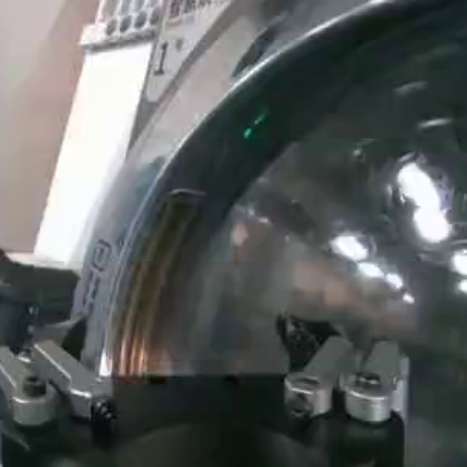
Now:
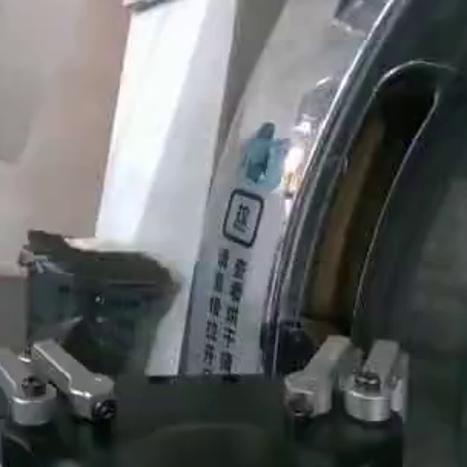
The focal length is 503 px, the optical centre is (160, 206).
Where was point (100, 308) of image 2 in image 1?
[32, 318]
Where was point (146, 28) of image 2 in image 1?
[96, 67]
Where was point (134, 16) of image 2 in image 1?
[88, 55]
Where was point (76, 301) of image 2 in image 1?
[11, 311]
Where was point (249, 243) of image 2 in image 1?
[103, 264]
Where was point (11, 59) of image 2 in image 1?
out of view
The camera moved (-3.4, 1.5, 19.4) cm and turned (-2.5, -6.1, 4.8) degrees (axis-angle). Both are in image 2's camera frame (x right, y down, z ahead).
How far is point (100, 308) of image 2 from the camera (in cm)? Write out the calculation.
Match in image 1: (32, 318)
Lens distortion: small
Without the rotation = (32, 318) rotated by (2.5, 6.1, -4.8) degrees = (97, 301)
Parallax in y = 301 - 308 = -7 px, too small to triangulate
Depth by eye ≈ 158.2 cm
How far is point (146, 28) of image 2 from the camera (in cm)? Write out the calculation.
Match in image 1: (96, 67)
Lens distortion: small
Without the rotation = (96, 67) rotated by (2.5, 6.1, -4.8) degrees = (137, 48)
Parallax in y = 48 - 28 = 20 px
Pixels from centre = 48 - 206 = -158 px
Depth = (focal length · move down - pixels from centre · move ahead) / parallax = (503 · 1.5 - (-158) · 19.4) / 20 = (754.5 - (-3065.2)) / 20 = 3819.7 / 20 = 191.0 cm
